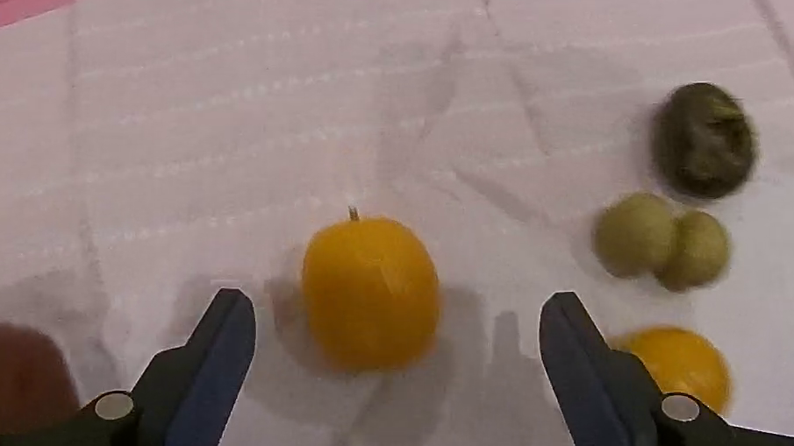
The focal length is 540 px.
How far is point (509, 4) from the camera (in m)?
0.196
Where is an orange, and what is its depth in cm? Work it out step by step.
Position in the image: (371, 290)
Opposite edges: (370, 219), (370, 370)
Size in the image = 370 − 219 = 151 px
Actual size ≈ 3.8 cm
Distance = focal length × actual size / size in the image = 540 × 3.8 / 151 = 13.6 cm
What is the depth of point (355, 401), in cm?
14.4
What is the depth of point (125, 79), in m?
0.173
